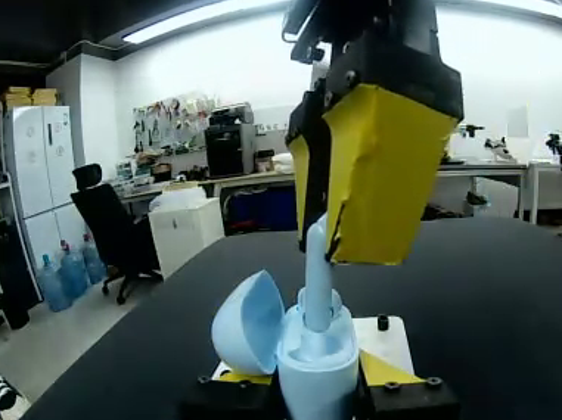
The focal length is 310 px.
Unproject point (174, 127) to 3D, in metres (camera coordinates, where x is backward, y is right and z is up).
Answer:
(-3.310, -1.216, 0.939)

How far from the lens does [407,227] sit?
6.7 centimetres

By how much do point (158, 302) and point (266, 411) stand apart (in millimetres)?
374

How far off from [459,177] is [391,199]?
3.186m

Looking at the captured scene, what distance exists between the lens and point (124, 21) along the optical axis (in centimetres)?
279.5

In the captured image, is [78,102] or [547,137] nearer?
[547,137]

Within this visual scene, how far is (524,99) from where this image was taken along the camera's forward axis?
2.326m

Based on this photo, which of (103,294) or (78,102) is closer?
(103,294)

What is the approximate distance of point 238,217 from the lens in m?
2.937

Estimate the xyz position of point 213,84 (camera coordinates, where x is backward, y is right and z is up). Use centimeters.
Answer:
(-314.8, -76.3, 136.0)

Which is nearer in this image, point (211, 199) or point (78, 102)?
point (211, 199)

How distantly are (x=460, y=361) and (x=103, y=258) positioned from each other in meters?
2.640

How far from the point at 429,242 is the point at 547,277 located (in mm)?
218

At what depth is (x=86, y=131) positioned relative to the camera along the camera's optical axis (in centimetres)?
300.6

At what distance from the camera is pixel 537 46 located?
7.122 ft

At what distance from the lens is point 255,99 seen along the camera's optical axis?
10.067 ft

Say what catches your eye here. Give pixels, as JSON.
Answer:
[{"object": "light blue earbud case", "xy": [317, 382]}]

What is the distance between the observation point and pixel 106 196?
6.498ft
